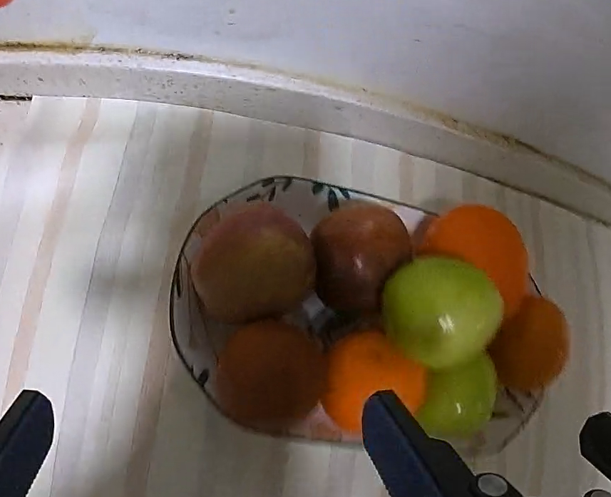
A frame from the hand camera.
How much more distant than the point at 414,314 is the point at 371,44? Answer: Estimated 6.5 cm.
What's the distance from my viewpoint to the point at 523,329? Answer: About 24.7 cm from the camera.
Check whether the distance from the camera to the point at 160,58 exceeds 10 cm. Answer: Yes.
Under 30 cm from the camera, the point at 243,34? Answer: Yes.
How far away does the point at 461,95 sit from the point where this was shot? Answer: The point at 461,95 sits about 28.6 cm away.
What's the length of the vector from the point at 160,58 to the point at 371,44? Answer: approx 13.5 cm
